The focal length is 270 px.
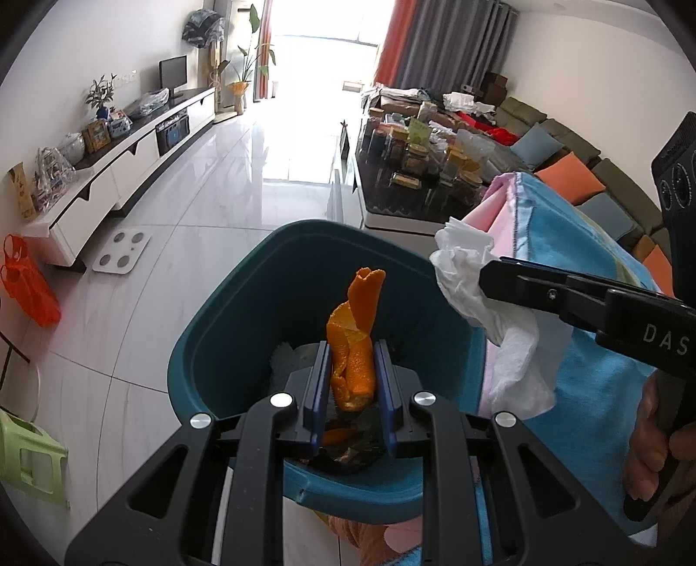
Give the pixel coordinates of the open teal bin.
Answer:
(226, 330)

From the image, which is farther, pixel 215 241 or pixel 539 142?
pixel 539 142

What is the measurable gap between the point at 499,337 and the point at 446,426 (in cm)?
8.2

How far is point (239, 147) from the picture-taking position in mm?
1620

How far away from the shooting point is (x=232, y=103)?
203.2 centimetres

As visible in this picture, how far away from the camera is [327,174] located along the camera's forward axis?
5.039ft

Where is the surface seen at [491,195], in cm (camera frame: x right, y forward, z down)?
(20.9, 34.7, -12.7)

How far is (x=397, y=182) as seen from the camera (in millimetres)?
816

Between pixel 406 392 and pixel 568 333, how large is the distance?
102mm

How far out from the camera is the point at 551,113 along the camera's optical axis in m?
1.541

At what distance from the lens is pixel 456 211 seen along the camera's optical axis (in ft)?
2.616

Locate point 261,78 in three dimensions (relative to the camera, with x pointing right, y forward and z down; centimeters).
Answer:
(-99.3, 220.6, -223.4)

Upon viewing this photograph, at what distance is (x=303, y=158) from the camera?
162.9 centimetres

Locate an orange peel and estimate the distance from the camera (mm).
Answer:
(355, 343), 125 mm

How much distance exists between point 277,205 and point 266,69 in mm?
2180

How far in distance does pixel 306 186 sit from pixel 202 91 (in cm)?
138.2

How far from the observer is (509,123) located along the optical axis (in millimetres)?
1810

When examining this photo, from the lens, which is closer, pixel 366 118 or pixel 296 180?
pixel 366 118

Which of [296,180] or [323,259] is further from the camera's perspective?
[296,180]
